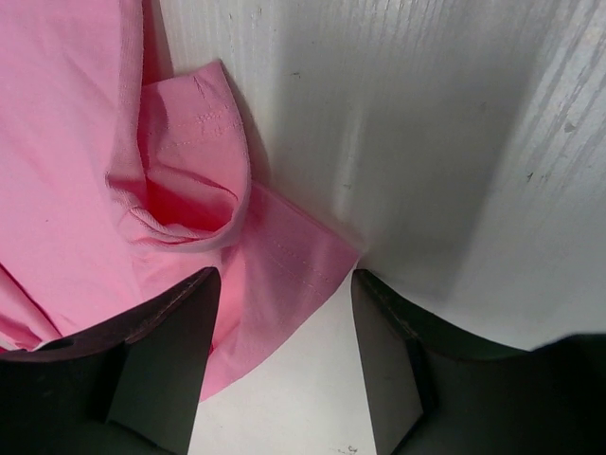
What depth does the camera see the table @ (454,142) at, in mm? Looks like 104 mm.
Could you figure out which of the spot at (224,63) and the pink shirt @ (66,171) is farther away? It's the pink shirt @ (66,171).
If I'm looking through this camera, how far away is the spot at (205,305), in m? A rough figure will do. It's about 0.13 m away.
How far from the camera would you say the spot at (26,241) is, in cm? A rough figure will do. That's 24 cm.
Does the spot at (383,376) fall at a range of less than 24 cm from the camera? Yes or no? Yes.
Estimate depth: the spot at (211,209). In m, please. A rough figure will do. Roughly 0.14 m.
